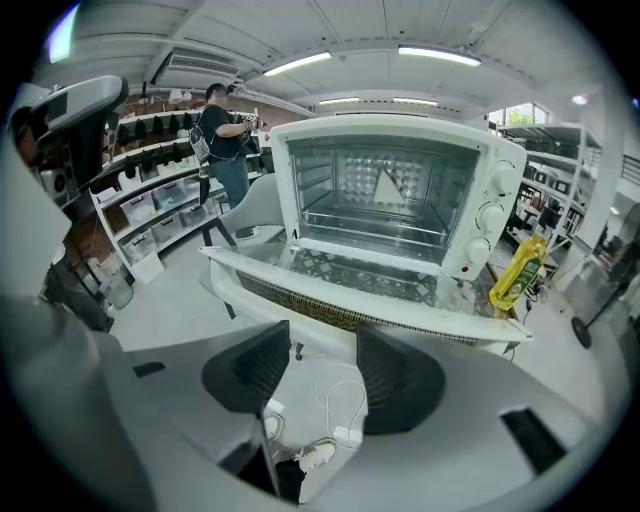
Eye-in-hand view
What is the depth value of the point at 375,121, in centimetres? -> 16.8 centimetres
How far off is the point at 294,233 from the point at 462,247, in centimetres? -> 34.5 centimetres
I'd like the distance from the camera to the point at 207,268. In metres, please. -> 0.670 metres
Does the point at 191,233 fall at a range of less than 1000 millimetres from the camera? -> No
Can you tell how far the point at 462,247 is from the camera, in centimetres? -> 20.8 centimetres
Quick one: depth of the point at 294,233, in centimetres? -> 35.4 centimetres
